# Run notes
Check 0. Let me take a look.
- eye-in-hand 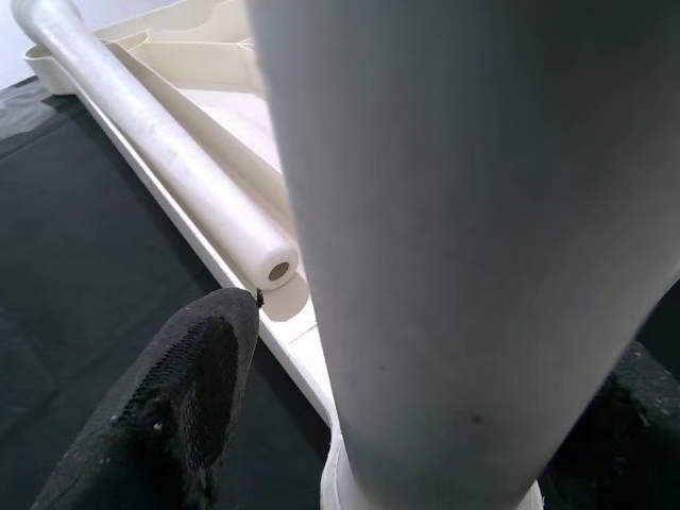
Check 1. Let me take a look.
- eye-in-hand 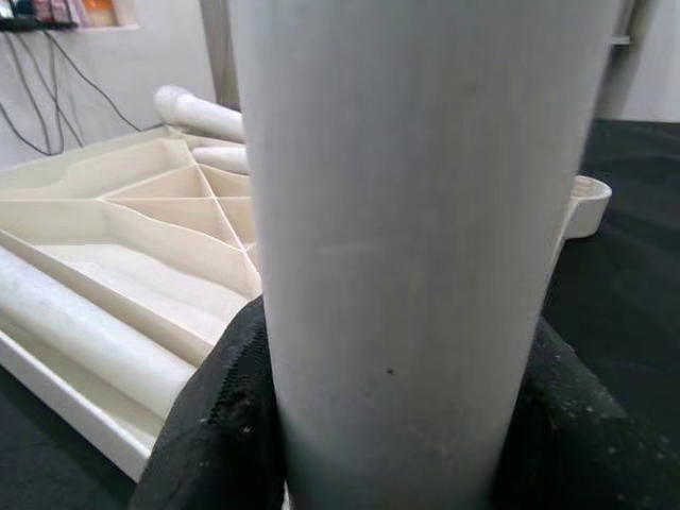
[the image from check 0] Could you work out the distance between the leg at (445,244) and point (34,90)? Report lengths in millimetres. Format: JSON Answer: {"estimate_mm": 515}
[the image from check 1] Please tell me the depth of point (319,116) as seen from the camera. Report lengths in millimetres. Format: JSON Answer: {"estimate_mm": 48}
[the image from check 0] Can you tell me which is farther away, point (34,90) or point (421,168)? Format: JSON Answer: {"estimate": "point (34,90)"}
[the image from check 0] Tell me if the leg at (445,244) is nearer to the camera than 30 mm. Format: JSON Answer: {"estimate": false}
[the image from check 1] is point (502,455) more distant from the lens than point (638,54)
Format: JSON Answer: {"estimate": false}
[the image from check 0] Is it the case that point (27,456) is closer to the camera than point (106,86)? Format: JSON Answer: {"estimate": true}
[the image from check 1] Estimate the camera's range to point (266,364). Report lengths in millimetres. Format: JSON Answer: {"estimate_mm": 65}
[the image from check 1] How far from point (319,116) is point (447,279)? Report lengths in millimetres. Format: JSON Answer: {"estimate_mm": 24}
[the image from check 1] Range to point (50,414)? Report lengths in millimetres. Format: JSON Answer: {"estimate_mm": 218}
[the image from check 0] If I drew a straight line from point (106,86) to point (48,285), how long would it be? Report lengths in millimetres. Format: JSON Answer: {"estimate_mm": 143}
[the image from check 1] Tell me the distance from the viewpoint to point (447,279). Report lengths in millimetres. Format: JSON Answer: {"estimate_mm": 51}
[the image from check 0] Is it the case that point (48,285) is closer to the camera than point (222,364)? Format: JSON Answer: {"estimate": false}
